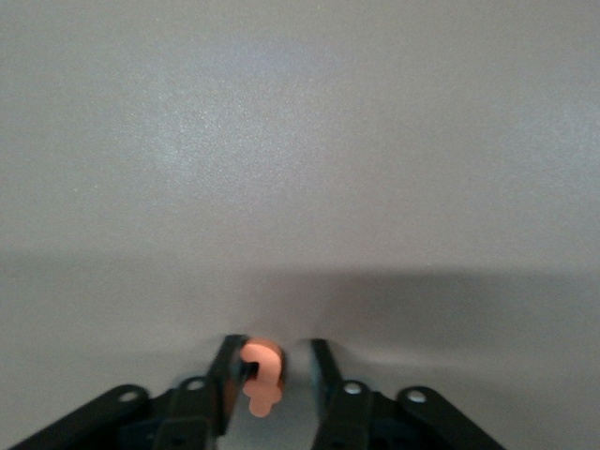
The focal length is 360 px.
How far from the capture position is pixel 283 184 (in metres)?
0.157

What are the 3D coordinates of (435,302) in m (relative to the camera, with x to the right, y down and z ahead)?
(0.056, 0.032, 0.153)

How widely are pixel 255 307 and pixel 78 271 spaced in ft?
0.274

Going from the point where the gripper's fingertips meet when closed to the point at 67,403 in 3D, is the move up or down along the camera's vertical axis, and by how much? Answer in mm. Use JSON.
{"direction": "down", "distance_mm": 23}

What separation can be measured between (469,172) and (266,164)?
0.086m

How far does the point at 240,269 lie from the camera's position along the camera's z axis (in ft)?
0.522

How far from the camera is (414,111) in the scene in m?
0.152

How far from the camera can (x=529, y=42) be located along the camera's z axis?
14.8 centimetres

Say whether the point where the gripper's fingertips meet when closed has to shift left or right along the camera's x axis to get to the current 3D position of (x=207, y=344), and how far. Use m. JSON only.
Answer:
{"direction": "left", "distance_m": 0.031}

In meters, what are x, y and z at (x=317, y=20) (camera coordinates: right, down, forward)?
(0.006, -0.088, 0.154)

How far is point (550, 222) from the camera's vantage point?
0.149m

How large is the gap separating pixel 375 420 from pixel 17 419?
17.0 centimetres

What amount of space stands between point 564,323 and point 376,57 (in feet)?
0.448

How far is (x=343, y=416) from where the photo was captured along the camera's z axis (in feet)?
0.326

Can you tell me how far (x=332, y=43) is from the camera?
154mm

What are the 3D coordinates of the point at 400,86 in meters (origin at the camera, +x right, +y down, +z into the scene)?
(0.041, -0.059, 0.152)

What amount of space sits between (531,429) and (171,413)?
0.147 metres

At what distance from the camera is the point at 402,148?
0.153 m

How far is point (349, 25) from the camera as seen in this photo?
0.153m

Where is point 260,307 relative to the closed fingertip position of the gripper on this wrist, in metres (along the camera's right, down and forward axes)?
(-0.008, -0.024, -0.005)

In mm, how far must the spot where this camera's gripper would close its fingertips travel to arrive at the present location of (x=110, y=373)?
78

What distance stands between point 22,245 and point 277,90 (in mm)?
137
